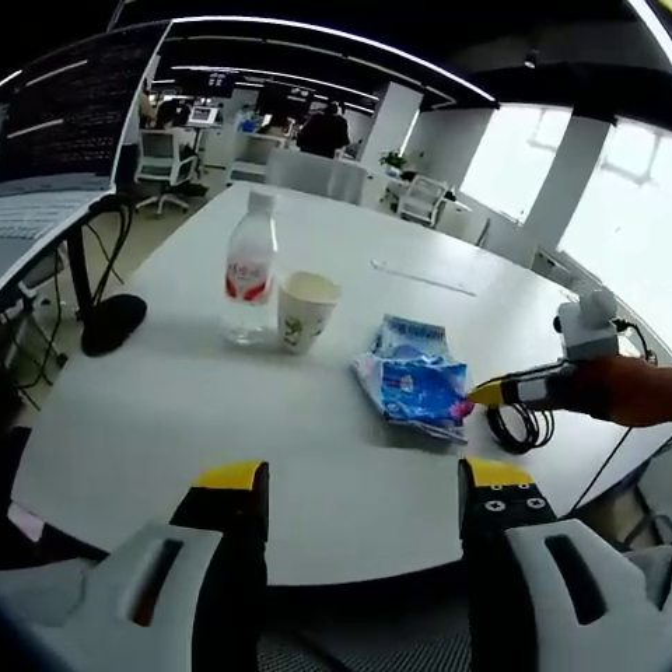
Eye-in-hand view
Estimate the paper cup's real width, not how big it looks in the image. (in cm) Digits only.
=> 5.7
